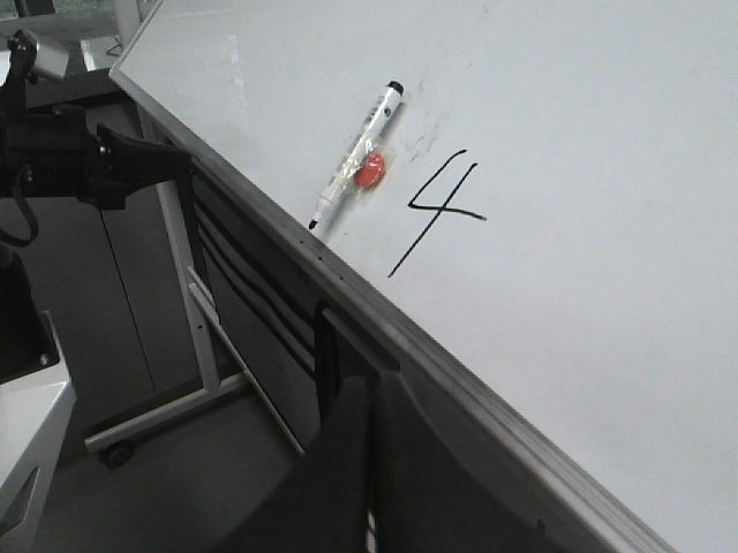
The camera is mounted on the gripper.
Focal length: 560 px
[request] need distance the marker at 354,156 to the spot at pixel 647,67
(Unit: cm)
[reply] roughly 19.9 cm
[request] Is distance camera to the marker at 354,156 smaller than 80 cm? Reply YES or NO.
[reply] YES
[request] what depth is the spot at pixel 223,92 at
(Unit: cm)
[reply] roughly 64.0 cm
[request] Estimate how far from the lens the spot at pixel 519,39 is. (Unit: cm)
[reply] roughly 39.0 cm
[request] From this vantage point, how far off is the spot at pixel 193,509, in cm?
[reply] roughly 122.3 cm
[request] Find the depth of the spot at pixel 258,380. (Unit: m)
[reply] roughly 0.887 m
